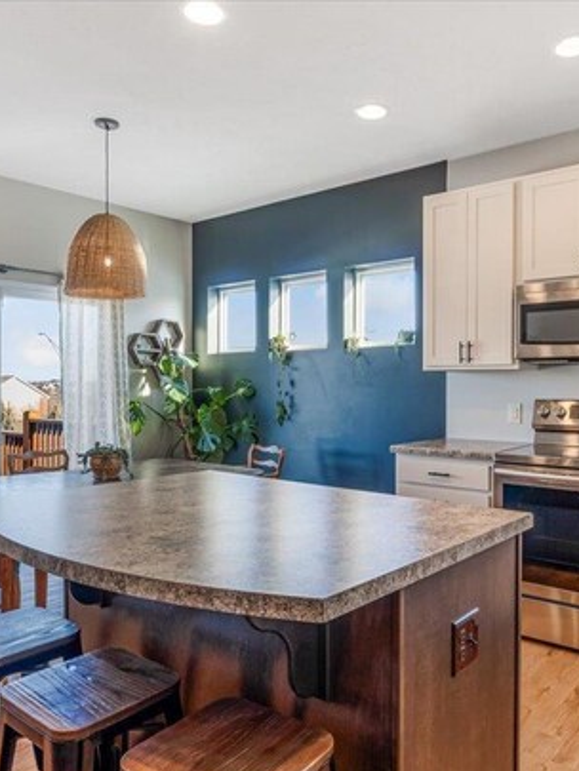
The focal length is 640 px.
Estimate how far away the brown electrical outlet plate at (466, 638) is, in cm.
140.9
